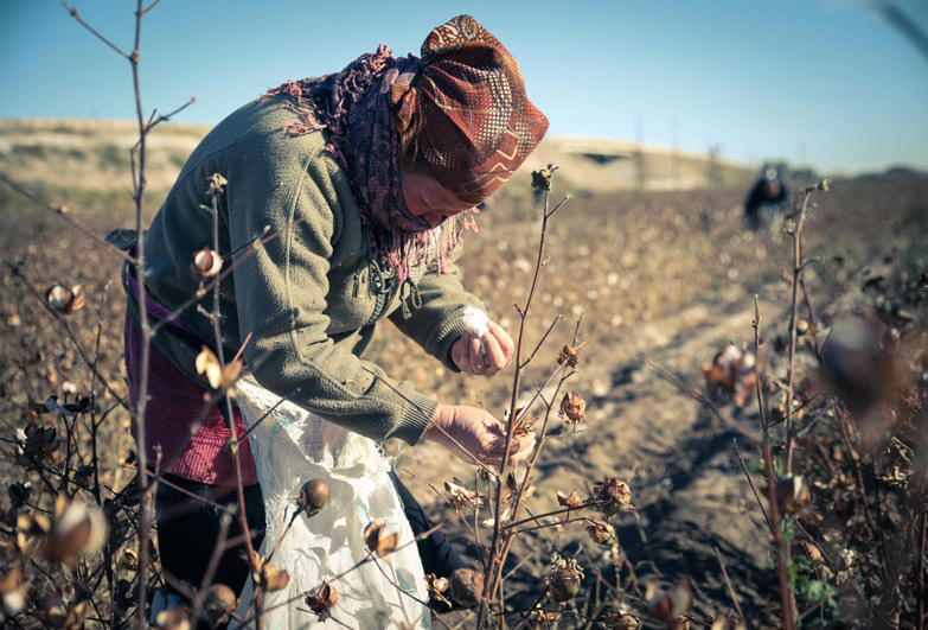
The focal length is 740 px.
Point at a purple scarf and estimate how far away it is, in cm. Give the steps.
Pixel: (372, 156)
Edge pixels: (337, 72), (439, 272)
Apparent size = sqrt((439 - 337)^2 + (272 - 72)^2) = 225 px
Real size ≈ 30.2 cm
Distance from the camera = focal length * real size / apparent size = 740 * 30.2 / 225 = 99.3 cm
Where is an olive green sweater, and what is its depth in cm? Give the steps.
Pixel: (296, 275)
Edge pixels: (192, 154), (424, 430)
Apparent size = sqrt((424 - 192)^2 + (430 - 154)^2) = 361 px
Real size ≈ 46.1 cm
Distance from the camera = focal length * real size / apparent size = 740 * 46.1 / 361 = 94.5 cm
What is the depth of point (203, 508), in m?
1.04
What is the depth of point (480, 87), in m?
0.94
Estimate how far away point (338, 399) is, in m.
0.94
